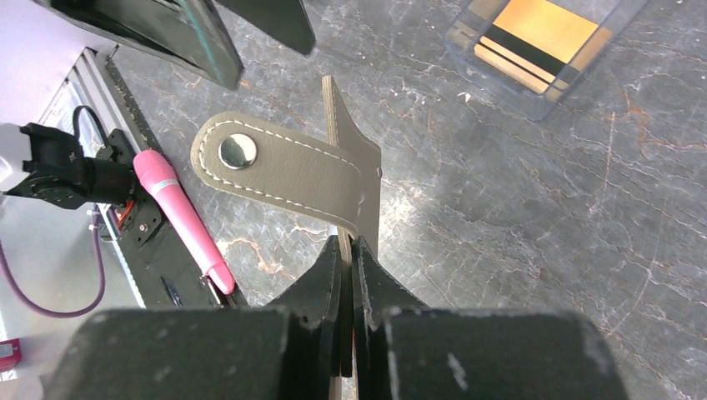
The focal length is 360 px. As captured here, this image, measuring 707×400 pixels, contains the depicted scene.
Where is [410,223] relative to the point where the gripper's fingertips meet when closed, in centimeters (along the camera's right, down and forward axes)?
(5.8, 0.4, 19.9)

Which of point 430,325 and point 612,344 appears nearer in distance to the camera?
point 430,325

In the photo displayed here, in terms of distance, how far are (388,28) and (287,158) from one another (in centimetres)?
33.5

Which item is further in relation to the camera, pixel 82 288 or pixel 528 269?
pixel 82 288

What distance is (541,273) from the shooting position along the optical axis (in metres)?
0.295

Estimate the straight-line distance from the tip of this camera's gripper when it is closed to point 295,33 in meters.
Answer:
0.159

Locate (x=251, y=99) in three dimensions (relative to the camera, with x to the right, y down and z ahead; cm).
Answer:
(-12.8, -13.0, 45.9)

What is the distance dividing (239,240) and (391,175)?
20.8 cm

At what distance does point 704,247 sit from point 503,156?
0.150 metres

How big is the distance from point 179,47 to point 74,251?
60.2cm

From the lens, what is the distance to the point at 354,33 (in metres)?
0.400

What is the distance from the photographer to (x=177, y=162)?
511mm

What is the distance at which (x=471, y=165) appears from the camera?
32.9 cm

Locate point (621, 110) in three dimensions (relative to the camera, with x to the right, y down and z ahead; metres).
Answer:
(0.213, -0.072, 0.282)

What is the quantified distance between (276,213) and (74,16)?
28.7 cm

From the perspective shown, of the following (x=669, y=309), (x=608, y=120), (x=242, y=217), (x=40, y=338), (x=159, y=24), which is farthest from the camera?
(x=40, y=338)

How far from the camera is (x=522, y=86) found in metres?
0.314

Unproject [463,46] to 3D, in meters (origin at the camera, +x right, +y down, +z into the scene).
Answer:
(0.108, -0.149, 0.344)

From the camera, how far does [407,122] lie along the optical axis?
14.23 inches

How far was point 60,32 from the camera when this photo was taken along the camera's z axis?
61.9 cm

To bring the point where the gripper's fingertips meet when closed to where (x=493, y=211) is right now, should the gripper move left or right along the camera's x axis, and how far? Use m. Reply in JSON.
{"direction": "right", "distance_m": 0.126}

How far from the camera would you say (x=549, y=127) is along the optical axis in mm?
303

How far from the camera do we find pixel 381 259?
0.357m

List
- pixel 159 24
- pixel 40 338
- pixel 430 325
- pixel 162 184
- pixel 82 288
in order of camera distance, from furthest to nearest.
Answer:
pixel 40 338 → pixel 82 288 → pixel 162 184 → pixel 159 24 → pixel 430 325

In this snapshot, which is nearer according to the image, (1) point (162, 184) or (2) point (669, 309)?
(2) point (669, 309)

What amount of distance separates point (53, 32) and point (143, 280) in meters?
0.471

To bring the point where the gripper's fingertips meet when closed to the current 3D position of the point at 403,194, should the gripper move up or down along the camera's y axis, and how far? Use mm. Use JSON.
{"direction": "up", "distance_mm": 24}
